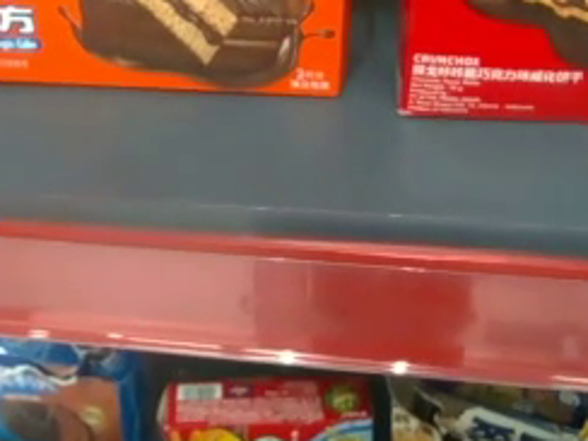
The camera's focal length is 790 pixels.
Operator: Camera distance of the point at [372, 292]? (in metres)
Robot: Somewhere near 0.242 m.
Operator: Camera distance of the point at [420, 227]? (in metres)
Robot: Looks like 0.245 m.
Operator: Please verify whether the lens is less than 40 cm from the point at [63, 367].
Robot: no
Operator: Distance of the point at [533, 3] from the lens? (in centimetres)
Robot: 25.1 cm.
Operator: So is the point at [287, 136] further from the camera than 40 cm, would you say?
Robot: no
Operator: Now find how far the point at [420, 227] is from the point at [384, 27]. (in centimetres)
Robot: Roughly 10.5 cm in a straight line.
